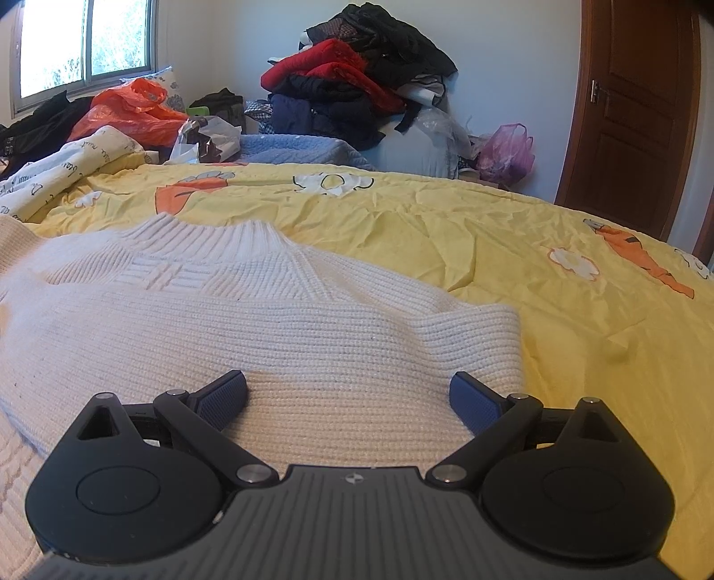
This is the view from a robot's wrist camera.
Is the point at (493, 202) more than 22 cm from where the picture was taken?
Yes
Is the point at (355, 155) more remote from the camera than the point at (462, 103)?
No
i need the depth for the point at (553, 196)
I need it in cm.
172
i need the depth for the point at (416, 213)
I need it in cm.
33
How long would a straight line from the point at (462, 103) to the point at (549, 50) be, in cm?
69
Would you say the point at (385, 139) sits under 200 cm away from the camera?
Yes
